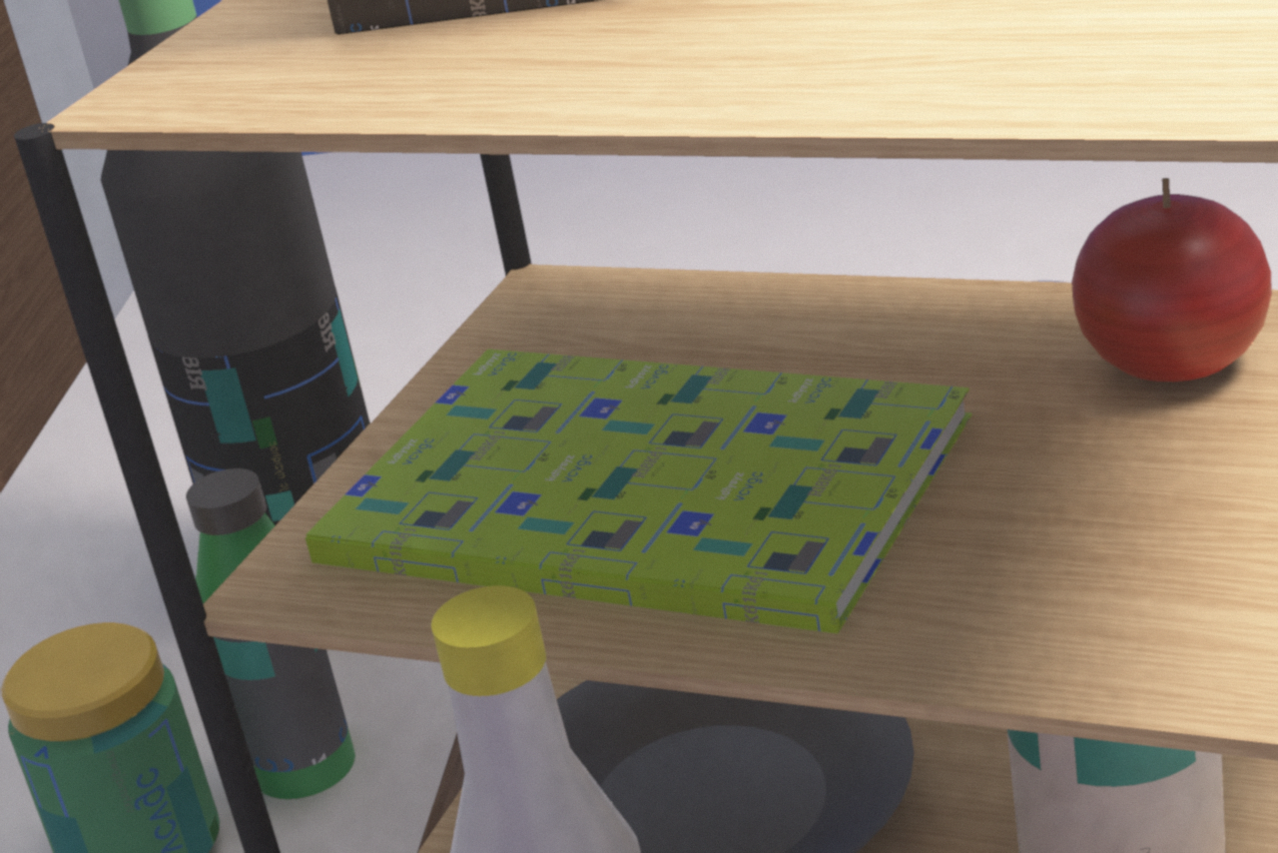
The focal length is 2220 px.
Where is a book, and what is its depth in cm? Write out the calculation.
Pixel: (652, 485)
Opposite edges: (370, 467), (912, 511)
Size in pixels = sqrt((912 - 370)**2 + (511 - 467)**2) = 544 px
True size ~ 19.5 cm
Distance from the camera = focal length * true size / size in pixels = 2220 * 19.5 / 544 = 79.6 cm
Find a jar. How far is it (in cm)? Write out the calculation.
Pixel: (108, 745)
Opposite edges: (25, 777), (188, 724)
Size in pixels = sqrt((188 - 25)**2 + (777 - 724)**2) = 171 px
True size ~ 6.6 cm
Distance from the camera = focal length * true size / size in pixels = 2220 * 6.6 / 171 = 85.7 cm
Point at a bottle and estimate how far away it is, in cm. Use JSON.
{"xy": [266, 674], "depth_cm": 92.0}
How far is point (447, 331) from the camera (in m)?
1.322
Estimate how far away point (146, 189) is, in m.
0.947
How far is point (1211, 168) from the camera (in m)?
1.347
